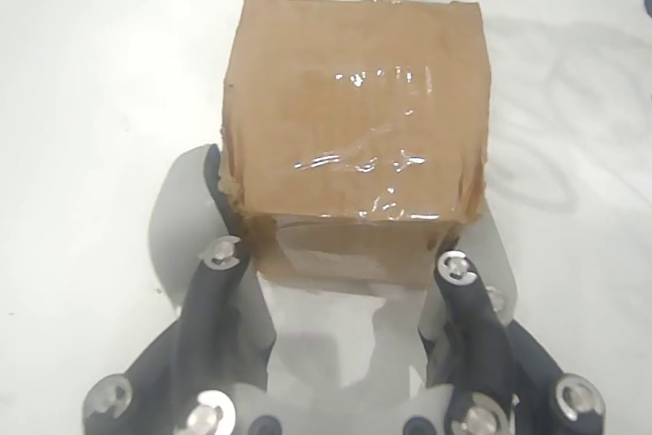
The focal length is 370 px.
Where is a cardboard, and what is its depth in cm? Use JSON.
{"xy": [356, 110], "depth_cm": 10.1}
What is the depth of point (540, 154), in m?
0.19
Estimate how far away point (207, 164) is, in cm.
11.2
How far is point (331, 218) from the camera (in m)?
0.10
